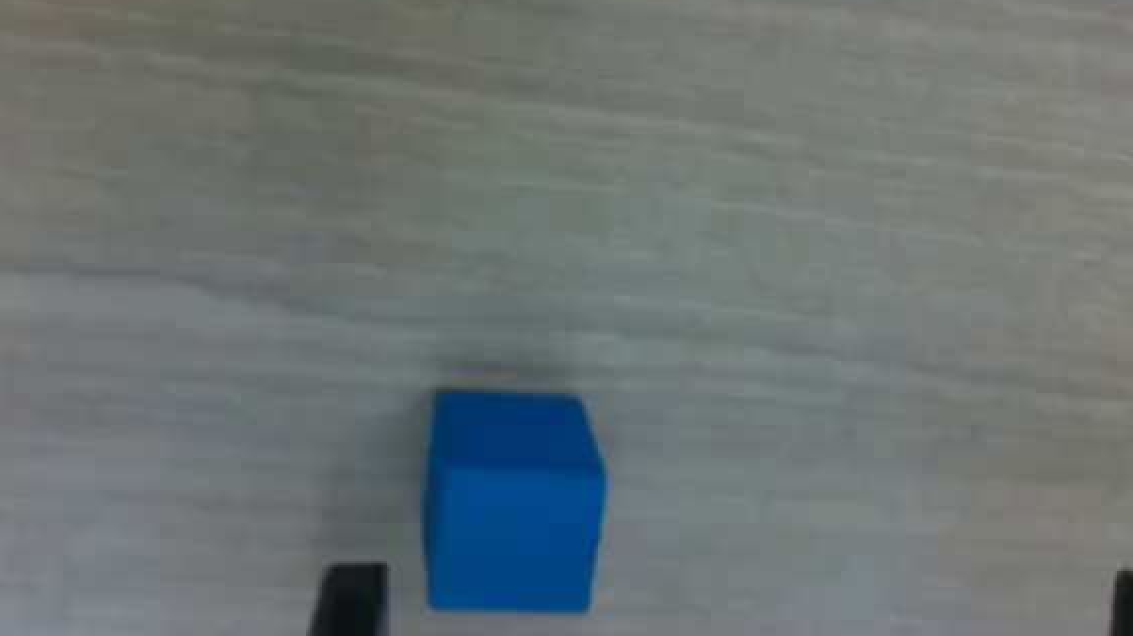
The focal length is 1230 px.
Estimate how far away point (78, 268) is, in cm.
20.0
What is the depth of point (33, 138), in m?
0.193
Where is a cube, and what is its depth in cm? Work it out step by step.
Location: (513, 501)
Edges: (511, 611), (516, 394)
Size in the image = √((516 - 511)² + (611 - 394)²) = 217 px
Real size ≈ 3.5 cm
Depth = focal length × real size / size in the image = 1230 × 3.5 / 217 = 19.8 cm
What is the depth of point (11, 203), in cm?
19.6
